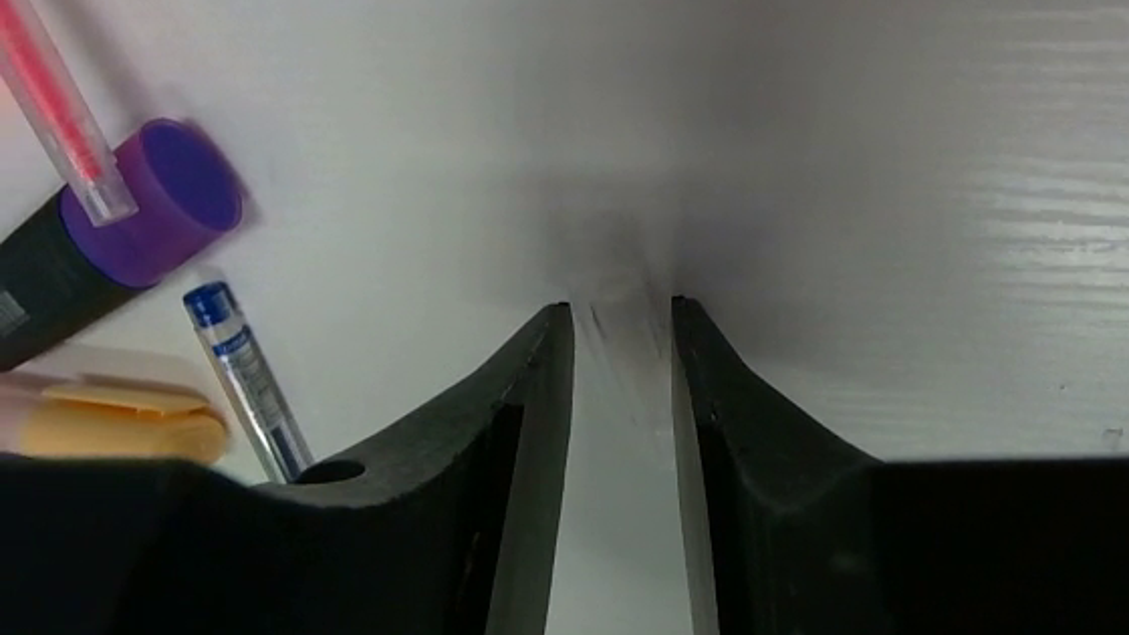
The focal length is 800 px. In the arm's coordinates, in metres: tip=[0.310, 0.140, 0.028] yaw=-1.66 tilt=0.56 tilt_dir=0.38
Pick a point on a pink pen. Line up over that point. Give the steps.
Pink pen: at (33, 69)
Where the gripper would land: (633, 299)
Offset right in the image ≈ -0.110 m
Offset up in the image ≈ 0.044 m
Image right, in the arm's axes = (cos(yaw), sin(yaw)) = (cos(-1.66), sin(-1.66)) = (-0.089, -0.996)
Image up, in the arm's axes = (-sin(yaw), cos(yaw)) = (0.996, -0.089)
Move = offset right × image right + offset up × image up = -0.110 × (-0.089, -0.996) + 0.044 × (0.996, -0.089) = (0.054, 0.106) m
Goal = tip + move = (0.310, 0.140) + (0.054, 0.106) = (0.364, 0.246) m
Distance to move = √(0.054² + 0.106²) = 0.119 m
Already lined up (within 0.02 m)? 0.119 ≥ 0.02, so no
